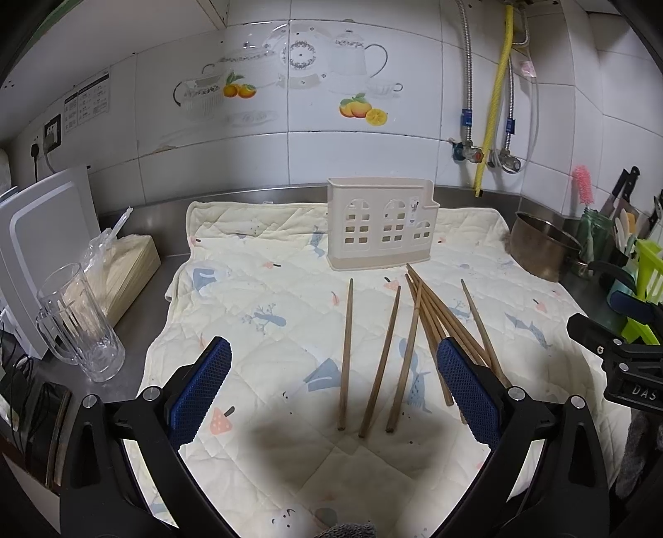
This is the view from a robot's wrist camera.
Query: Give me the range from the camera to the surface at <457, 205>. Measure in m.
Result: 0.551
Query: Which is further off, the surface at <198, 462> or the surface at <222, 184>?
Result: surface at <222, 184>
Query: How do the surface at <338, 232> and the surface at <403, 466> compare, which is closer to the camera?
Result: surface at <403, 466>
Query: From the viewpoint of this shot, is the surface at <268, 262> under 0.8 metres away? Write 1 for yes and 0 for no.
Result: 1
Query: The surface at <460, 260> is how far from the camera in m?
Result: 0.461
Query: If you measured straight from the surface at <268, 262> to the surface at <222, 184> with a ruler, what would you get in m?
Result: 0.195
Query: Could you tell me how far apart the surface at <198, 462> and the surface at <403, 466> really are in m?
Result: 0.174
